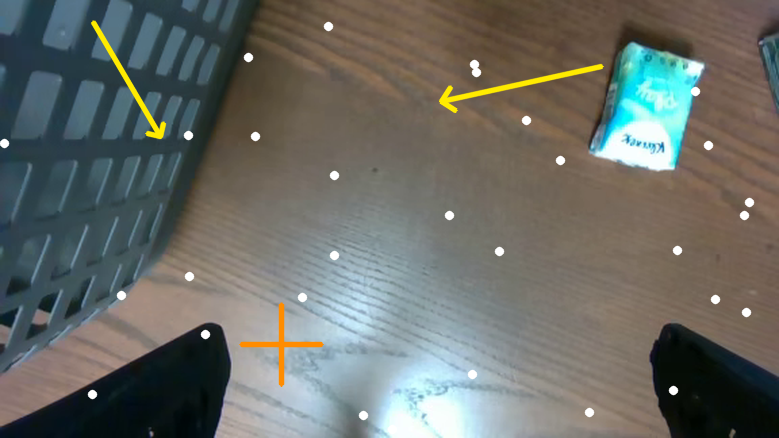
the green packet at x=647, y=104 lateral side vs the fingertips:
right
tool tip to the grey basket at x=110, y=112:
19.3 cm
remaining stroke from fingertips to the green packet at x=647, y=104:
20.9 cm
